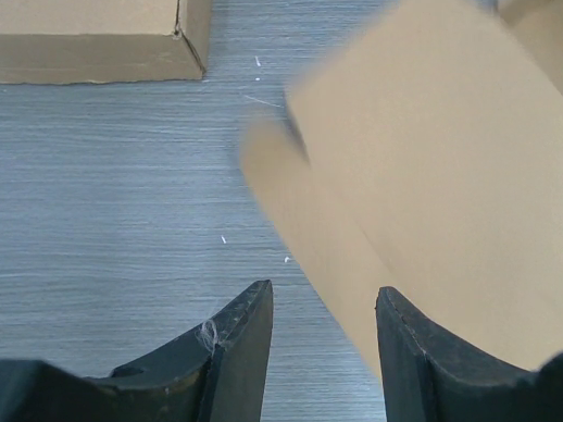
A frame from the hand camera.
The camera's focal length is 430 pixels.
Euclidean distance to the box at <59, 30> from fingertips: 322 millimeters
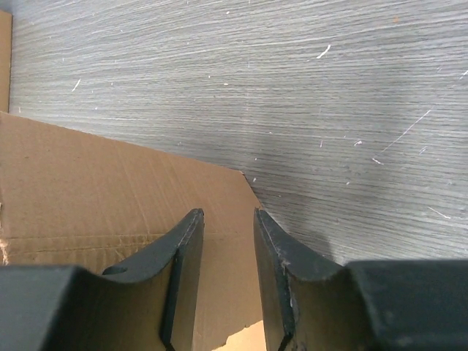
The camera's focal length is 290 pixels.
Euclidean distance to the cardboard at <86, 199> from fingertips: 66 millimeters
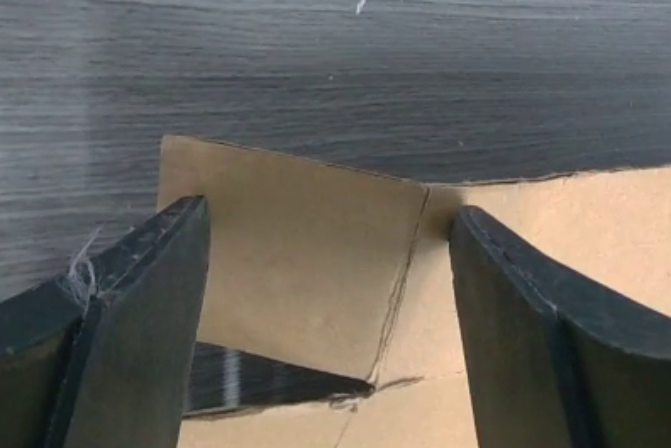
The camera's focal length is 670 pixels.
Euclidean distance to the cardboard at <329, 279> from fingertips: 18 millimeters
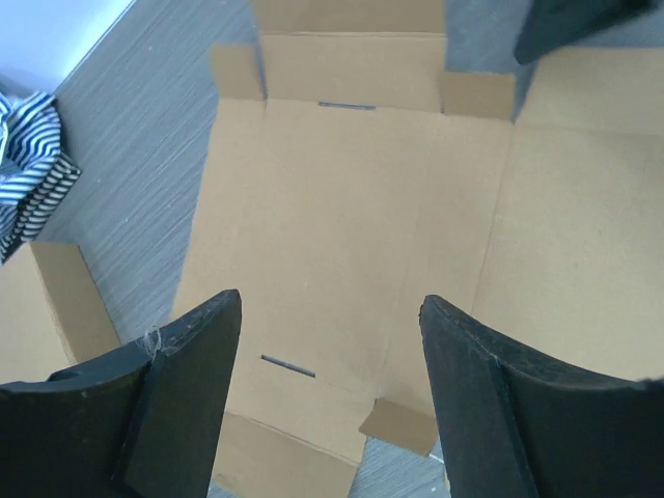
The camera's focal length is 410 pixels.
Euclidean distance to the cardboard at <56, 322> from fingertips: 403 millimeters
